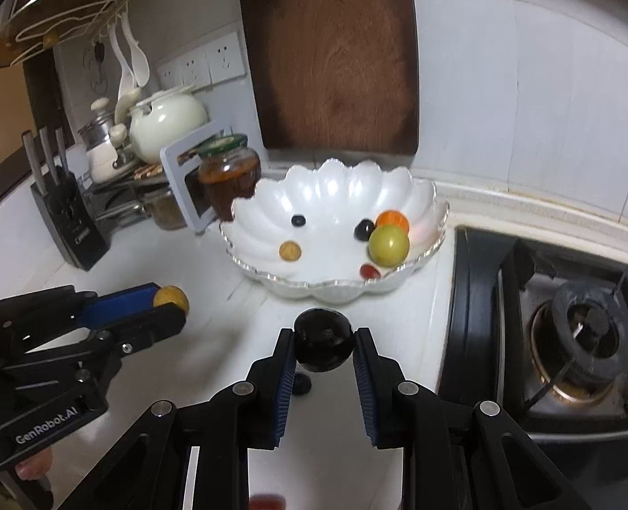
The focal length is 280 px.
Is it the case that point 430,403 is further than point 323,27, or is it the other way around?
point 323,27

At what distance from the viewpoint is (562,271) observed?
0.692 ft

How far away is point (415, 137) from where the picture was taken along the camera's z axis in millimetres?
344

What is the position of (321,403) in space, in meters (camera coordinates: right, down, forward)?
(0.005, 0.128, 0.215)

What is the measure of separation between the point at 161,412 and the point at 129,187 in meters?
0.50

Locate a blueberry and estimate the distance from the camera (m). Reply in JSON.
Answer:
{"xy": [301, 383], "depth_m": 0.221}

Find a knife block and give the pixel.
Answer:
(67,218)

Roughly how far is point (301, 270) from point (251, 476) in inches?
9.36

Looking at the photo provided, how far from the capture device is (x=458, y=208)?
400mm

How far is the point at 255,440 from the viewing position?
6.5 centimetres

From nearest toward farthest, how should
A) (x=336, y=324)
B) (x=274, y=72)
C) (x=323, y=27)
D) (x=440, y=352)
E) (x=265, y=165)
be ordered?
(x=336, y=324) < (x=440, y=352) < (x=323, y=27) < (x=274, y=72) < (x=265, y=165)

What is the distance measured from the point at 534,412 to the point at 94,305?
0.948 ft

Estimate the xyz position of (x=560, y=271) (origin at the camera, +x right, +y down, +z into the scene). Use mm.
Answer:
(270, 16, 212)

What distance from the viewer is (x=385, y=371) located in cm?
8.8

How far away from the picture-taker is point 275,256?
36.1 centimetres

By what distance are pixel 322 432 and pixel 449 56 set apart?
46.0 cm

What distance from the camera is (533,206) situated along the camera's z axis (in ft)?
1.08

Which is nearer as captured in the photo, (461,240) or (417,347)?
(417,347)

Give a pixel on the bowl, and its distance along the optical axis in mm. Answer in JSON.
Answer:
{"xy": [333, 290], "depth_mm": 240}

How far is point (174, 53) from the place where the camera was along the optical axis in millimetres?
417

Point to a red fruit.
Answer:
(266, 506)

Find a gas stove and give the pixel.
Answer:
(585, 338)
